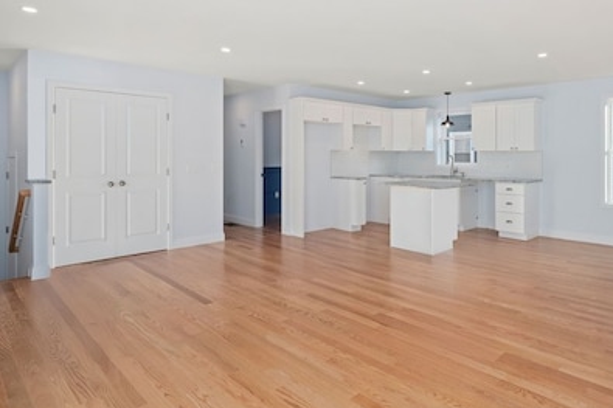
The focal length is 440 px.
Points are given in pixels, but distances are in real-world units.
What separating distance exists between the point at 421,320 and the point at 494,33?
2690 millimetres

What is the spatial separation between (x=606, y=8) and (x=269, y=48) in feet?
10.6

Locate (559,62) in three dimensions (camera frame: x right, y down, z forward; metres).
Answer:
(3.13, -1.74, 4.89)

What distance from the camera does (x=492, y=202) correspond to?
7344mm

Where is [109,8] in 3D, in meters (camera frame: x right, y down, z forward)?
(-1.57, -1.59, 3.57)

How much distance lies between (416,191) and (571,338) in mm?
3001

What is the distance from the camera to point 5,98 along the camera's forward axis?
6.63 meters

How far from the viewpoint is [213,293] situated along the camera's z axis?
14.3 feet

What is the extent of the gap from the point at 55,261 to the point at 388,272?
3868 mm

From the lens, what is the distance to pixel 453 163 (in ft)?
26.0

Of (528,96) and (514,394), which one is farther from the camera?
(528,96)

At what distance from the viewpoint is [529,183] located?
6.37 meters

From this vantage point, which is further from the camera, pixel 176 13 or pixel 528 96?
pixel 528 96

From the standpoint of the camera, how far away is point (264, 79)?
6.73 meters

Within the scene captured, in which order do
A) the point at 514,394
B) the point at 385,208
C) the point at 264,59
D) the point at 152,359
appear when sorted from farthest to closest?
the point at 385,208 > the point at 264,59 > the point at 152,359 > the point at 514,394

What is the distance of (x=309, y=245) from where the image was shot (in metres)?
6.47

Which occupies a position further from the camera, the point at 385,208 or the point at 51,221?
the point at 385,208

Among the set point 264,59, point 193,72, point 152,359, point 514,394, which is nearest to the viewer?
point 514,394

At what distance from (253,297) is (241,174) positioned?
4.56m

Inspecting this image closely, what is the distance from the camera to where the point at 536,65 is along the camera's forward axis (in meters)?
5.11

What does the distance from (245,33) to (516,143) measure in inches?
187

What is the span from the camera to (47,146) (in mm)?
5423

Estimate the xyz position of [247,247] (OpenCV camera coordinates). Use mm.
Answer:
(-804, 589, 6477)
